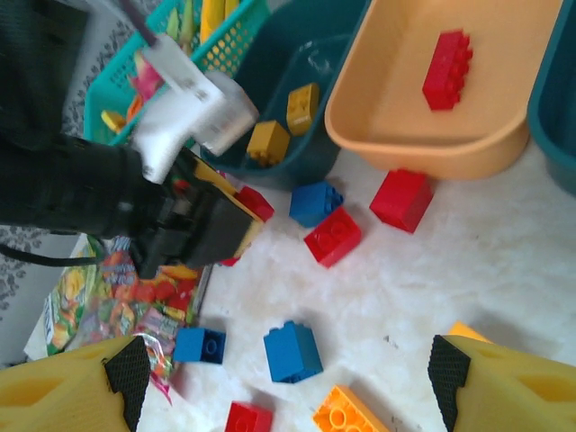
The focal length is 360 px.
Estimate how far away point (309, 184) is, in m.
0.365
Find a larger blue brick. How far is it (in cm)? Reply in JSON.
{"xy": [292, 355], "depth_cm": 28.1}
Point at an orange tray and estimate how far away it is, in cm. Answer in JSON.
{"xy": [381, 119], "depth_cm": 36.2}
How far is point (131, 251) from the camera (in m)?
0.232
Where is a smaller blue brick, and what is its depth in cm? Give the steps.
Position in the image: (199, 344)
Endpoints: (175, 344), (224, 346)
Span in pixels = sqrt((224 - 175)^2 + (346 - 344)^2) = 49 px
Actual span ≈ 4.9 cm
Distance = focal length * actual span / span in pixels = 360 * 4.9 / 49 = 36.0 cm
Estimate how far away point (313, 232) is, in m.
0.328
